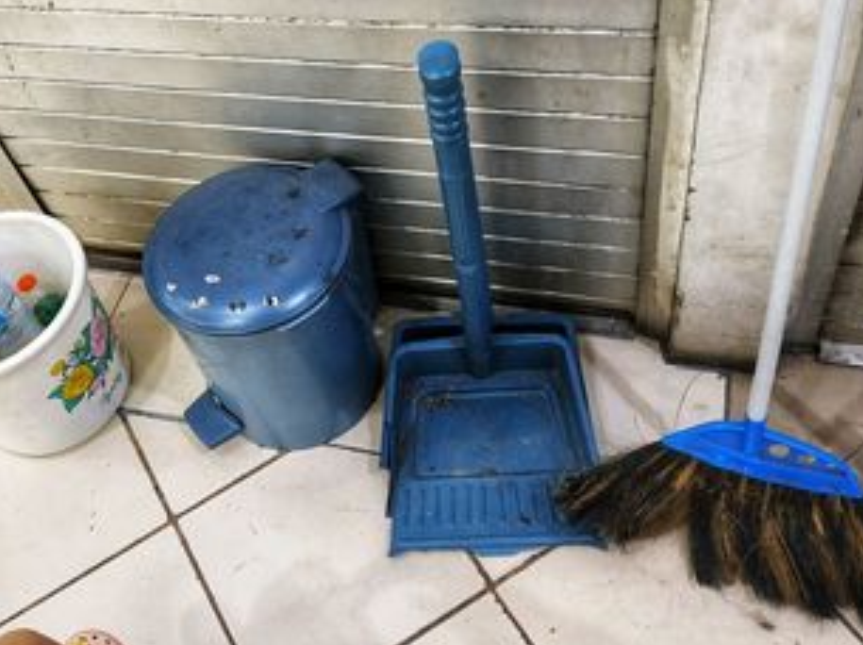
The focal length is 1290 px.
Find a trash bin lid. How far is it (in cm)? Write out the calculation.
Pixel: (250, 247)
Opposite edges: (151, 298), (360, 188)
Span in pixels = sqrt((360 - 151)^2 + (298 - 188)^2) = 236 px
Real span ≈ 24.0 cm
Distance from the camera = focal length * real span / span in pixels = 1290 * 24.0 / 236 = 131.2 cm
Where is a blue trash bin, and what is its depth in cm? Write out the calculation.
Pixel: (270, 301)
Opposite edges: (247, 168), (295, 448)
Span in pixels = sqrt((295 - 247)^2 + (448 - 168)^2) = 284 px
Real span ≈ 29.2 cm
Distance from the camera = focal length * real span / span in pixels = 1290 * 29.2 / 284 = 132.6 cm
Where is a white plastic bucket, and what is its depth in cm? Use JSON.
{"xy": [32, 374], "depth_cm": 139.9}
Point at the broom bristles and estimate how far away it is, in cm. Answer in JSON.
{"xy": [759, 533], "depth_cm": 126.0}
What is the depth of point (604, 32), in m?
1.183
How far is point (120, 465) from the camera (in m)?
1.502
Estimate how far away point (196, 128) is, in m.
1.437
